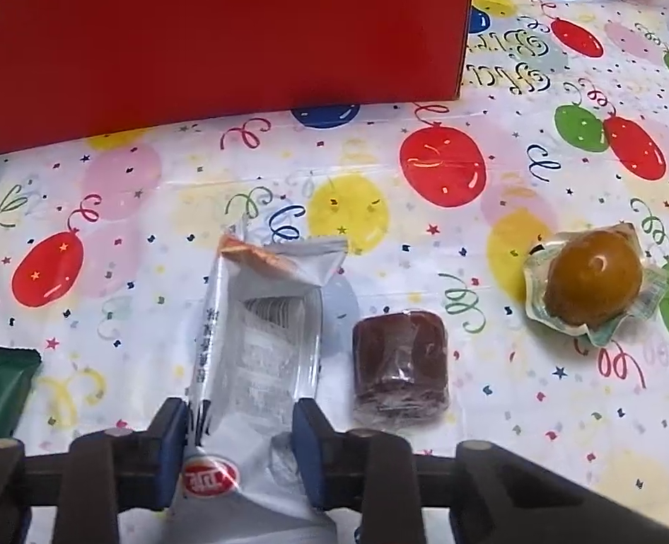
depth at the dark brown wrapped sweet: 17 cm.
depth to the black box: No black box in this image.
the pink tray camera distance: Not in view.
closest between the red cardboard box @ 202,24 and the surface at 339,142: The red cardboard box @ 202,24.
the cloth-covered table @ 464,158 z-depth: 25 cm.
